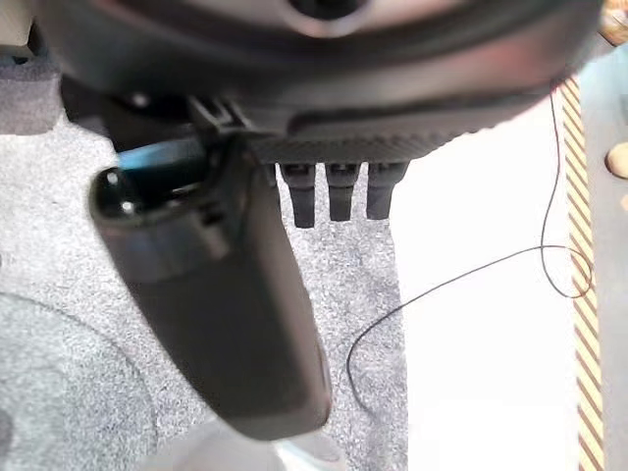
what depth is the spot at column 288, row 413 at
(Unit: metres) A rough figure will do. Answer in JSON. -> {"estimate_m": 0.08}
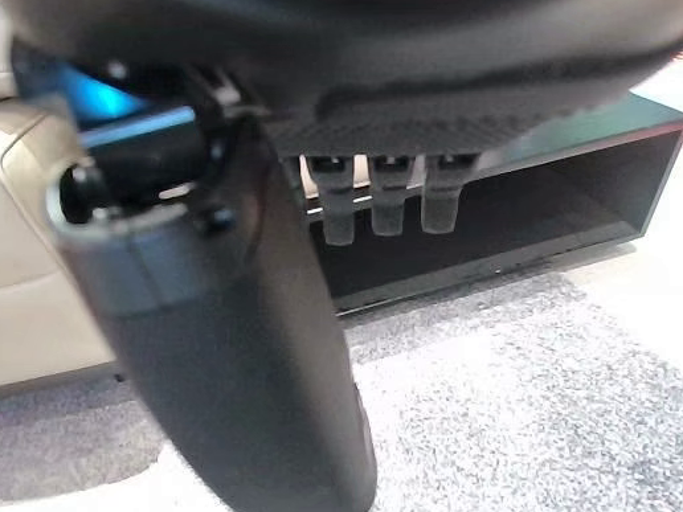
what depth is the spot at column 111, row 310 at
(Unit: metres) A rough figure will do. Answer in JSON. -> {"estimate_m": 0.05}
